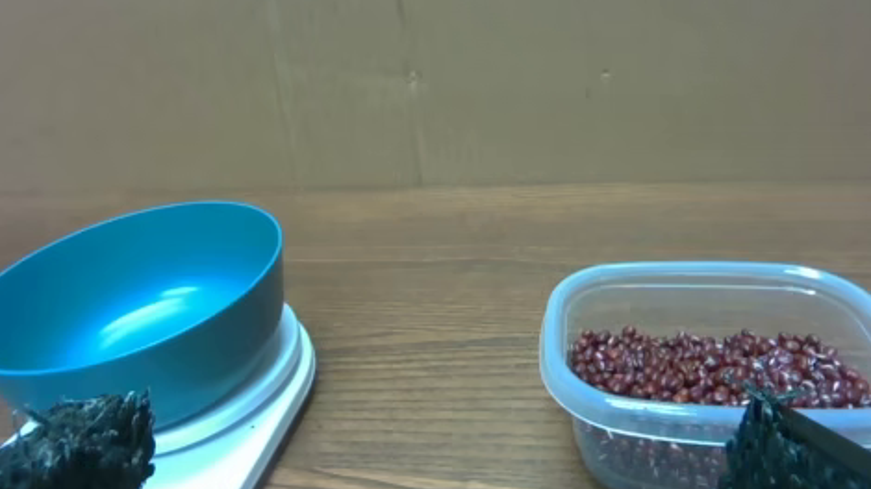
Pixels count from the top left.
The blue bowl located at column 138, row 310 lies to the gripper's left.
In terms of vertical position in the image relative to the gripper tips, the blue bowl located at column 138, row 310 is further up.
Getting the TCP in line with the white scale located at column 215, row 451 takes 12.1 cm left and 17.4 cm down.
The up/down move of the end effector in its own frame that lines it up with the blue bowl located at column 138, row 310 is 15.6 cm down.
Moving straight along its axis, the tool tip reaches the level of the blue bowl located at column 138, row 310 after 25.8 cm.
